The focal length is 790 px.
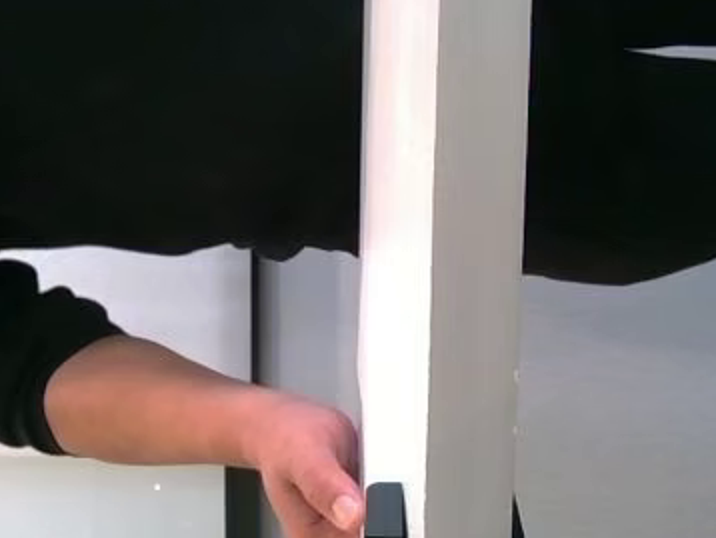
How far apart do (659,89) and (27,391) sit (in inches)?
19.85

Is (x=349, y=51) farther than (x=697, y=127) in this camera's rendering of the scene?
No

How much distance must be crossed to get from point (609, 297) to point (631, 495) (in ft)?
1.054

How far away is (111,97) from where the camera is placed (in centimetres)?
48.9

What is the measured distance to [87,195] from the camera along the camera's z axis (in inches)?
21.24

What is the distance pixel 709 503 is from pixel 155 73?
3.710ft

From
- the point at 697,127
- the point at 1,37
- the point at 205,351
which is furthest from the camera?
the point at 205,351

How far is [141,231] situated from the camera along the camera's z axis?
58.7 centimetres

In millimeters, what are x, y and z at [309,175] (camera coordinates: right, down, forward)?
(-35, -67, 573)

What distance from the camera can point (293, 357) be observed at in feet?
4.001

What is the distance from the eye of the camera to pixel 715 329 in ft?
4.042

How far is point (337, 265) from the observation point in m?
1.221

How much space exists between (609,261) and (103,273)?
81.9 cm

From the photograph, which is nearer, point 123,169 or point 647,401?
point 123,169

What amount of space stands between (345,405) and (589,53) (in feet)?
2.534

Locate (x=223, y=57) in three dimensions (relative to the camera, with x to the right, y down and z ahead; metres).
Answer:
(-0.083, -0.130, 0.493)

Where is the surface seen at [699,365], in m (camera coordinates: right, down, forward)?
(0.549, 0.154, 1.231)

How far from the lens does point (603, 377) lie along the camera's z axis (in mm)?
1228

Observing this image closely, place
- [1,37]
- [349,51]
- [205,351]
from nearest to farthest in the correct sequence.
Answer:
[1,37] → [349,51] → [205,351]

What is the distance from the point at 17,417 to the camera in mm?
541

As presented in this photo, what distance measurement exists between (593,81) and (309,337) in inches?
28.91

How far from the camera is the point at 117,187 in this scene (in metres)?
0.538

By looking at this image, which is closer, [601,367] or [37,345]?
[37,345]
